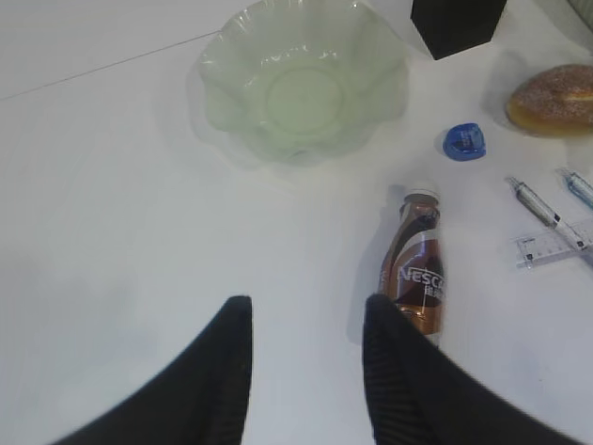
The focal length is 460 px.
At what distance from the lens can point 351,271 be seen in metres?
0.464

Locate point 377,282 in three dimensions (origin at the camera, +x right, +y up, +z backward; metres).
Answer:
(0.080, -0.059, -0.458)

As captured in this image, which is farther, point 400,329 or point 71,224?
point 71,224

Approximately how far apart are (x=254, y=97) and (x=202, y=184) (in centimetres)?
12.1

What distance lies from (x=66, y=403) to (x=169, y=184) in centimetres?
23.5

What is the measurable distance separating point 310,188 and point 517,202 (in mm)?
212

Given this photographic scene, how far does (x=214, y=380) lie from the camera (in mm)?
81

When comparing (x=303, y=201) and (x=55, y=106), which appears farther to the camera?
(x=55, y=106)

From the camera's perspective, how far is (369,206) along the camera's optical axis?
485 mm

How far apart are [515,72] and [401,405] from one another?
0.535m

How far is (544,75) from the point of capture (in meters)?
0.469

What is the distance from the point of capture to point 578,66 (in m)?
0.455

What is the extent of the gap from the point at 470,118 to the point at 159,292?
1.253 ft

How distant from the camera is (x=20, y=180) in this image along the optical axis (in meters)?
0.536

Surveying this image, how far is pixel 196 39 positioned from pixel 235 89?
0.111m

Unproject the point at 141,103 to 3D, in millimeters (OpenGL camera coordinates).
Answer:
(-187, 144, -556)

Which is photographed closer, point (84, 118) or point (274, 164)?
point (274, 164)

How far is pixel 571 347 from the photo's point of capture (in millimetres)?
423

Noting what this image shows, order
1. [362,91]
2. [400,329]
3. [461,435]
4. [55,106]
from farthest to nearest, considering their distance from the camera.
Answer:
1. [55,106]
2. [362,91]
3. [400,329]
4. [461,435]

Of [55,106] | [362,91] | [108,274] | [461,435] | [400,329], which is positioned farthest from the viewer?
[55,106]

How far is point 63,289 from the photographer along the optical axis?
1.596 ft

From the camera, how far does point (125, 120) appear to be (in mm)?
550

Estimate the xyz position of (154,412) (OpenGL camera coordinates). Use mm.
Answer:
(-21, -28, -71)
